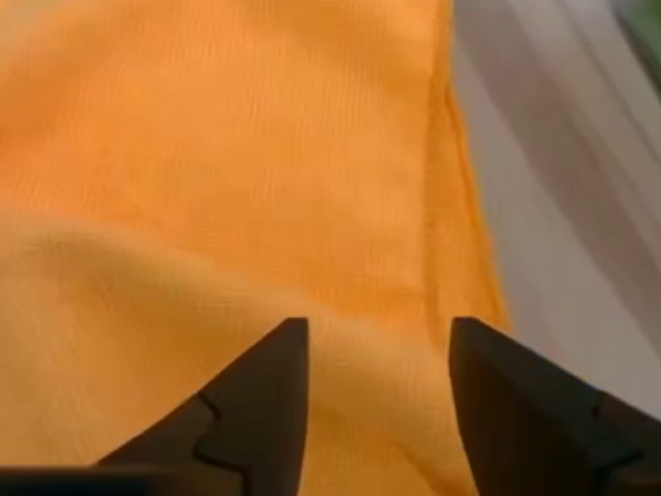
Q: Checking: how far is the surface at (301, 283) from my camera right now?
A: Approximately 17.2 cm.
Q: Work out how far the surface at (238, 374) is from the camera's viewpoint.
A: Approximately 8.0 cm.
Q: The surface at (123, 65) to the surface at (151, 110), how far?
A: Approximately 1.7 cm.
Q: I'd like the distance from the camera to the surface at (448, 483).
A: Approximately 15.7 cm.
